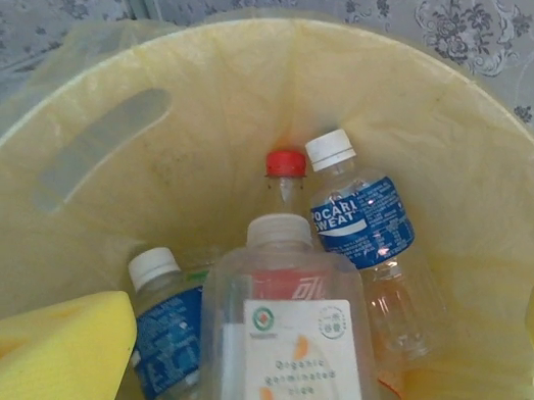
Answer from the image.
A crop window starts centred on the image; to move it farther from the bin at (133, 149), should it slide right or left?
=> Right
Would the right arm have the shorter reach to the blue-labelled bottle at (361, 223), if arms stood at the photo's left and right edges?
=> Yes
